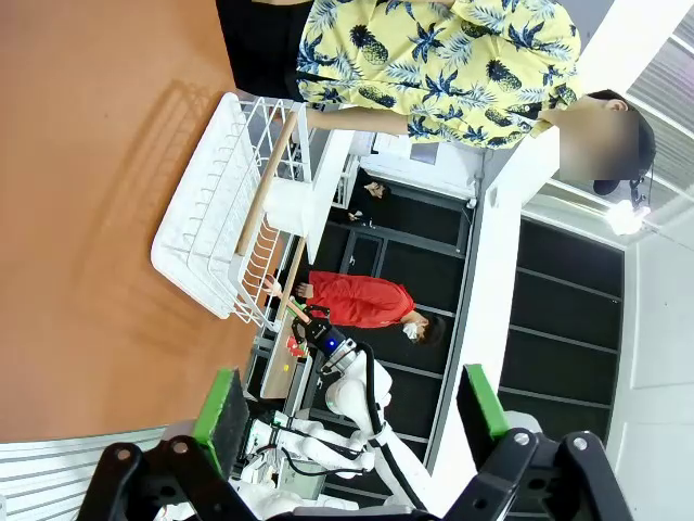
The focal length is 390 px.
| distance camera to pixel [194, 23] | 16.6 inches |
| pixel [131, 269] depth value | 18.0 inches |
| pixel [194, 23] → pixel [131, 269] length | 13.2 inches |
